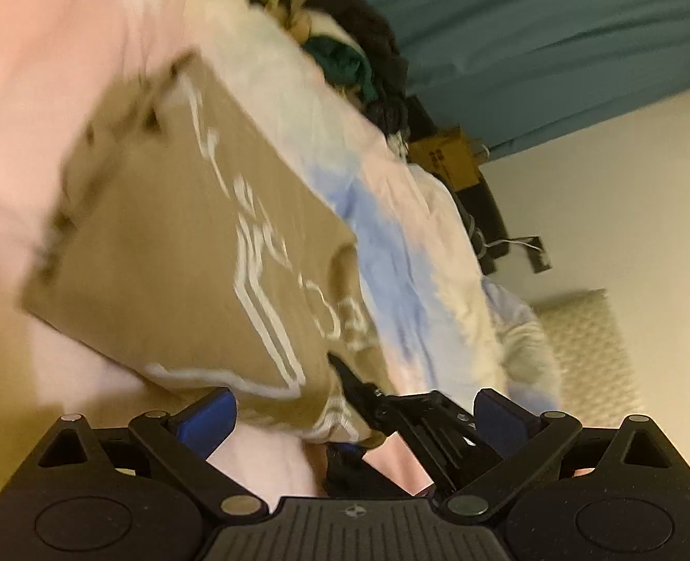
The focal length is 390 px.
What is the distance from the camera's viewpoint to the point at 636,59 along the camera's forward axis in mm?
1277

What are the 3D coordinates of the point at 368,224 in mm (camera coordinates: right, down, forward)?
(28, -67, 459)

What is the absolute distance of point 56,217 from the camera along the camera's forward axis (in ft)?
0.42

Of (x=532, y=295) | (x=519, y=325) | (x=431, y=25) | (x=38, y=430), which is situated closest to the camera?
(x=38, y=430)

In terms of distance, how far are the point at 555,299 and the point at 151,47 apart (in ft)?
5.52

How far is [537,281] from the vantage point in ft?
5.16

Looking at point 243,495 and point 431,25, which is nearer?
point 243,495

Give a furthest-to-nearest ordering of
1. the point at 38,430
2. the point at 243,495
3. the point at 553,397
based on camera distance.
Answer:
the point at 553,397, the point at 38,430, the point at 243,495

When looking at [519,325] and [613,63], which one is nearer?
[519,325]

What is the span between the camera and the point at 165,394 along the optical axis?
6.01 inches

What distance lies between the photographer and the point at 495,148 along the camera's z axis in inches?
74.38

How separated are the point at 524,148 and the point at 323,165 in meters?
1.85

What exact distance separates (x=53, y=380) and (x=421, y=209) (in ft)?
2.04

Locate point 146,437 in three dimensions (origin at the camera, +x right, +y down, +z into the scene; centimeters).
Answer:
(-4.9, 3.8, 8.1)

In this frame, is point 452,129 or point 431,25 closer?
point 431,25

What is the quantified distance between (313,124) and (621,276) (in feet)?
5.12

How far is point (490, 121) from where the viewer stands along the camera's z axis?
5.706 feet

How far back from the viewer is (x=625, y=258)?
1379mm

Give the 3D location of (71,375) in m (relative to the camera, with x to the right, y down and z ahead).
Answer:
(-0.105, 0.035, 0.117)

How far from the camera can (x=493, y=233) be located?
1.63m

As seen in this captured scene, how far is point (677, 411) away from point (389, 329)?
60.61 inches

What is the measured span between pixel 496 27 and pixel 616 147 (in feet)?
2.92

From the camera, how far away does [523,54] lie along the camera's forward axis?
138.3cm
